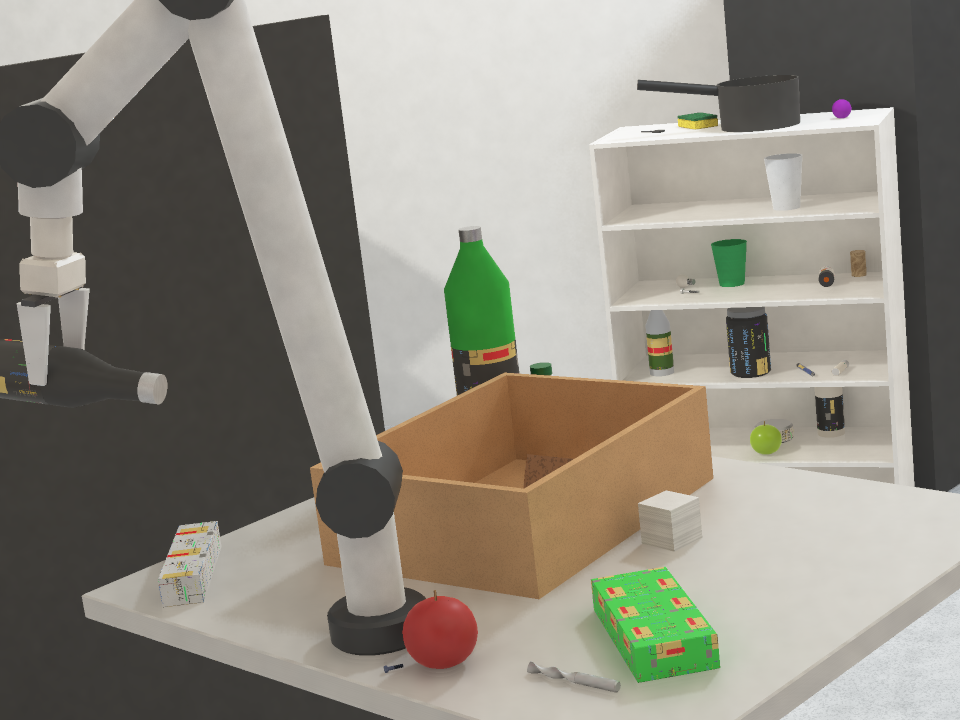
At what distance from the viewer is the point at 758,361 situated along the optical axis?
3668 millimetres

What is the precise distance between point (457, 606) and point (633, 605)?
0.174 meters

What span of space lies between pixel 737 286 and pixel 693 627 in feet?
7.266

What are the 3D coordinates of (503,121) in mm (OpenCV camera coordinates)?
(63, -643, 4592)

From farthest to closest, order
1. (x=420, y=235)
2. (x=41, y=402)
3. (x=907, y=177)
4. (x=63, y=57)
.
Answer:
(x=420, y=235)
(x=907, y=177)
(x=63, y=57)
(x=41, y=402)

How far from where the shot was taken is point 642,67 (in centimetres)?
442.3

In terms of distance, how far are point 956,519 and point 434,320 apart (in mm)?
3018

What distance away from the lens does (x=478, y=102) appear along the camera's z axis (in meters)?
4.602

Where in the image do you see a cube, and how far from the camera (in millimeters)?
(670, 520), 1889 millimeters

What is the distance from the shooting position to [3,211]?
213.6 centimetres

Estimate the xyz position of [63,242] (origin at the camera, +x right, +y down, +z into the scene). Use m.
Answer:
(-0.405, -0.114, 1.658)

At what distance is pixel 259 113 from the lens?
5.277 feet

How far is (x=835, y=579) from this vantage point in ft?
5.803

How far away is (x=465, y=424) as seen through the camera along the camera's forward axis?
217.9 centimetres

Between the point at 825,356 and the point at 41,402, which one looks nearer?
the point at 41,402

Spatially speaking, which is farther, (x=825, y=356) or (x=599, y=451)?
(x=825, y=356)

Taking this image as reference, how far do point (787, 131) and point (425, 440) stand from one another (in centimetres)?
162.2

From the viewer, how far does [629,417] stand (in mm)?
2155
